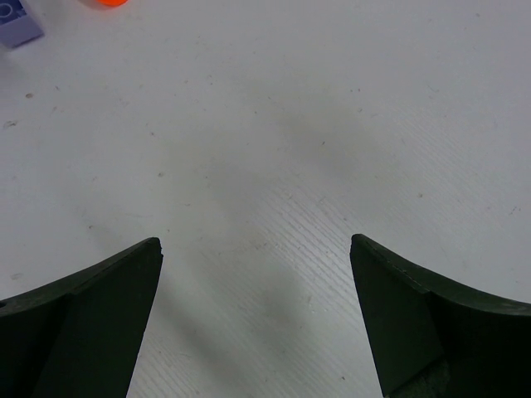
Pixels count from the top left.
The distance separating the purple lego from the fingertips is 272 mm.
